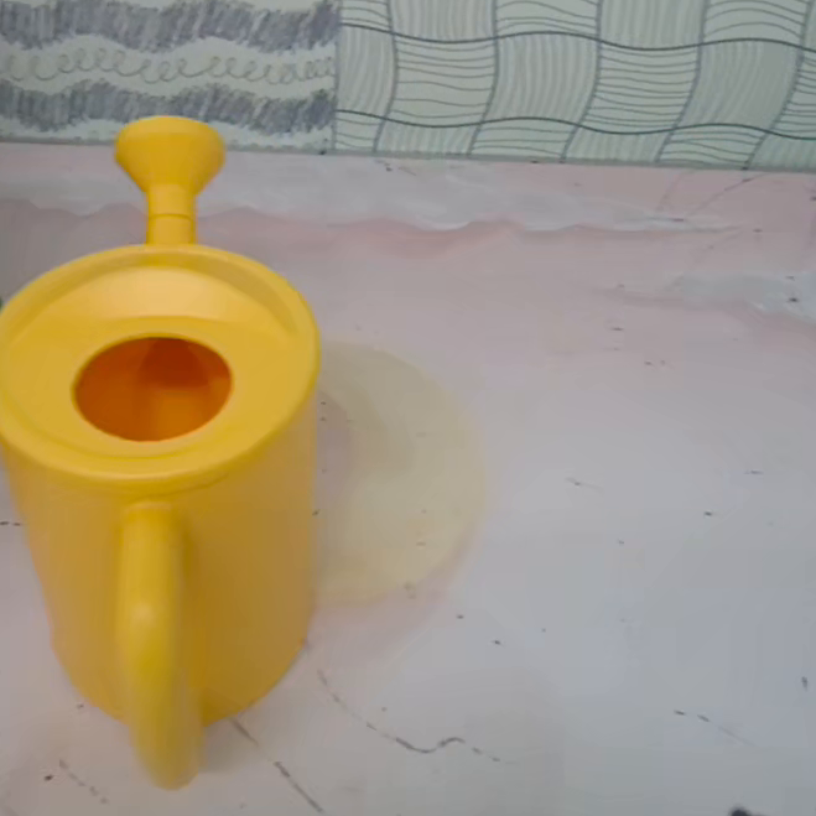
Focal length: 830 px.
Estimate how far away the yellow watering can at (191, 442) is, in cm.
21.5
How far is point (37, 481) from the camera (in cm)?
20.8
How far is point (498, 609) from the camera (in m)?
0.317
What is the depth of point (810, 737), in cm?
28.6
